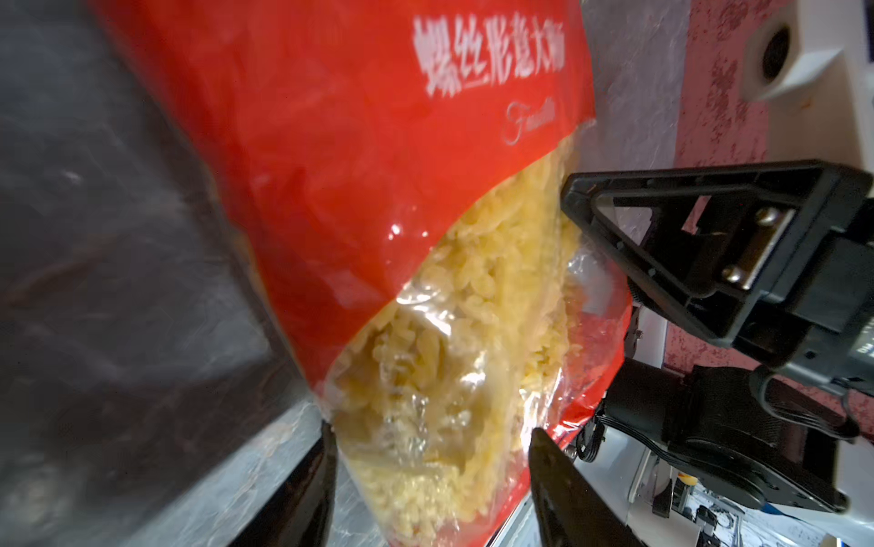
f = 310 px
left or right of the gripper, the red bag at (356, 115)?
Left.
